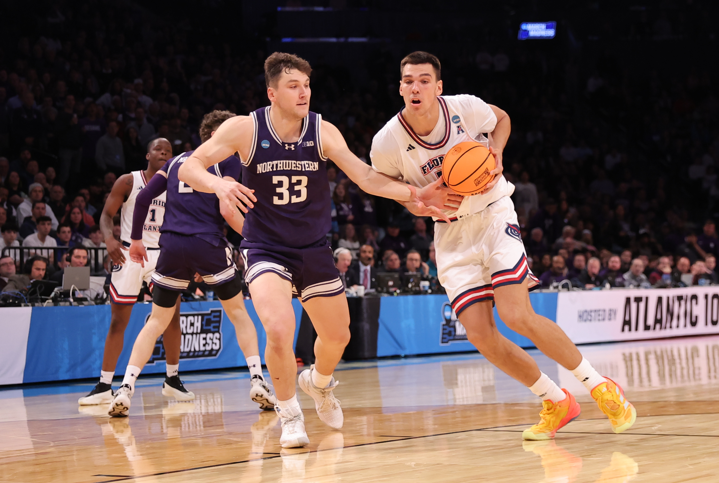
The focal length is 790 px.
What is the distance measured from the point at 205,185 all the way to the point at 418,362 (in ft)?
21.6

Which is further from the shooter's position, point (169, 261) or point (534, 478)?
point (169, 261)

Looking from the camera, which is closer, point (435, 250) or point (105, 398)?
point (435, 250)

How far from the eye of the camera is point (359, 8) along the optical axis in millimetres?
22203

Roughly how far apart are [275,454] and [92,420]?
2146mm

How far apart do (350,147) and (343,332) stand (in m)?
11.8

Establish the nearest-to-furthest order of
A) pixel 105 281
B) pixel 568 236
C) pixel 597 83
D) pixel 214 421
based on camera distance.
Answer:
1. pixel 214 421
2. pixel 105 281
3. pixel 568 236
4. pixel 597 83

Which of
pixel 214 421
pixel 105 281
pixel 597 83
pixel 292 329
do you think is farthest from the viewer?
pixel 597 83

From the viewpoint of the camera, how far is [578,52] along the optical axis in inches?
943

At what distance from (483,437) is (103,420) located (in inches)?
116

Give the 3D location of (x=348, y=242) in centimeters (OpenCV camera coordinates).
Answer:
(-19, 1, 1337)

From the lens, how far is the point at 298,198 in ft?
16.1

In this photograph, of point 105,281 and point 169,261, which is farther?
point 105,281

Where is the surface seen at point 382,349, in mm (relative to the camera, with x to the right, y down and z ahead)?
(328, 1506, 11094)

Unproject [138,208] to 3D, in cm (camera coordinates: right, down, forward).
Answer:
(-185, -27, 662)

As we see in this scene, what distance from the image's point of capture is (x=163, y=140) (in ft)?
23.4

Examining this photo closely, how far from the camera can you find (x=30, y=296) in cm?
894

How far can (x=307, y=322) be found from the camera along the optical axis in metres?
10.2

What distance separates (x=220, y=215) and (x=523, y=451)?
3496 millimetres

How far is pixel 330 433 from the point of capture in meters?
5.22

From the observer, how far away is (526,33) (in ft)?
77.9

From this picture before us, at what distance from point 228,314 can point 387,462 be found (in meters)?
3.00

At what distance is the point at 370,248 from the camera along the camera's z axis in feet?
40.1
